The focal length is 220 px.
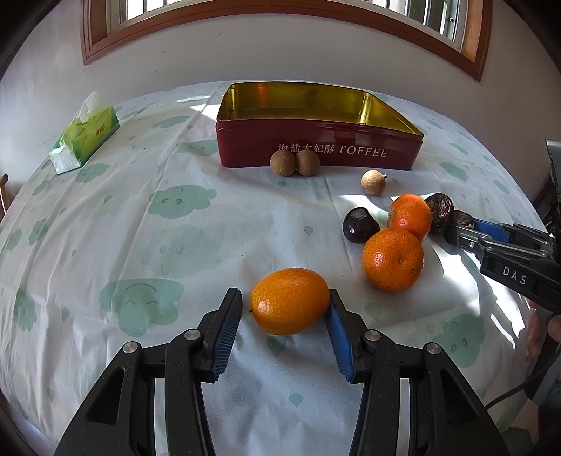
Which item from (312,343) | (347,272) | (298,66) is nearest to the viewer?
(312,343)

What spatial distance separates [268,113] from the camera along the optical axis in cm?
29.7

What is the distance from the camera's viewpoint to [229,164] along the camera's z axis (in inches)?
7.87

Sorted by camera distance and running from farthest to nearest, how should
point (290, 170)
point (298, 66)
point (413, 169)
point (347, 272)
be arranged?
point (298, 66), point (413, 169), point (290, 170), point (347, 272)

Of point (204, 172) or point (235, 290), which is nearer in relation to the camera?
point (235, 290)

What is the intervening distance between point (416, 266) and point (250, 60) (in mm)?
695

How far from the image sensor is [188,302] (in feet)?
0.399

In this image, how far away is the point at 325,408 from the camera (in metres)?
0.088

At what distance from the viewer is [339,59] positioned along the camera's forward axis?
1.591 ft

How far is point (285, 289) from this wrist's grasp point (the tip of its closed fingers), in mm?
32

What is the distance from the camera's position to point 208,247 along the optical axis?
0.147m

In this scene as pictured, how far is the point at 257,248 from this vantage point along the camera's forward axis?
0.149m

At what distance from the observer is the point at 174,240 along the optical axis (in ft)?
0.491

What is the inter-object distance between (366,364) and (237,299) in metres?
0.073

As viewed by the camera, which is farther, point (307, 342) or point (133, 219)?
point (133, 219)

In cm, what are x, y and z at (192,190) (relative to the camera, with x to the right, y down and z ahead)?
(-8.2, -4.3, 18.4)

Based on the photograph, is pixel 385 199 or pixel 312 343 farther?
pixel 385 199

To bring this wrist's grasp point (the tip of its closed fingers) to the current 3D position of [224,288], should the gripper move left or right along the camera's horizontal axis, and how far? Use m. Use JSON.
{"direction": "left", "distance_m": 0.036}

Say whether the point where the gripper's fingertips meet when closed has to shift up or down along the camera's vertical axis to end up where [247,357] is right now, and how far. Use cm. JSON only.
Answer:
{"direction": "down", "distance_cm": 3.1}

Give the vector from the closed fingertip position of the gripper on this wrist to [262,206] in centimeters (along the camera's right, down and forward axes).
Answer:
(-1.6, -5.9, 4.3)

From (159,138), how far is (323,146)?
0.229 meters

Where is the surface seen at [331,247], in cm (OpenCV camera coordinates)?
(3.6, 0.7, 15.2)

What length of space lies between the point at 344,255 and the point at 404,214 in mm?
53

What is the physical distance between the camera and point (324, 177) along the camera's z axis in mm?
201

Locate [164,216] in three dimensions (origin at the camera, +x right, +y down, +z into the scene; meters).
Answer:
(-0.099, -0.018, 0.163)

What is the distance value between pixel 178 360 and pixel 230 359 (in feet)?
0.165

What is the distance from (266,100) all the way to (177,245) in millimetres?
279
